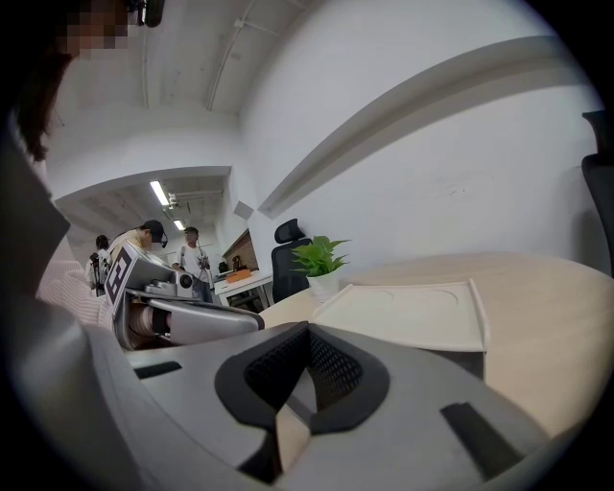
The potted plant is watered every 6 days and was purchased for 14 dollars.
Question: how about point (261,124), is it farther than 110 in from the camera
Answer: No.

Question: From the camera, how far is point (280,318) (inches)?
Answer: 17.2 in.

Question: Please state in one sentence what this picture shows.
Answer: The picture shows a gripper's view of a light wooden table holding a pale tray, in a white-walled room with a potted plant, black chairs and people in the background.

Question: Which one's further back, the point at (402,312) or point (355,152)?
Answer: Point (355,152).

Question: Need to know the nearer one: point (384,166) or point (205,159).
Answer: Point (384,166).

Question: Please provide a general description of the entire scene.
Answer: The photo shows an indoor room with white walls, seen through a wide-angle lens with a grey and black gripper in the foreground. A pale tray rests on a light wooden table, with a potted green plant and a black office chair close by. On the left, several people are visible beyond a wide opening, along with a second grey device.

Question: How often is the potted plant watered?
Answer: The potted plant is watered every 6 days.

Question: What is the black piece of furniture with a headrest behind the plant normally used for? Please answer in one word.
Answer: Sitting

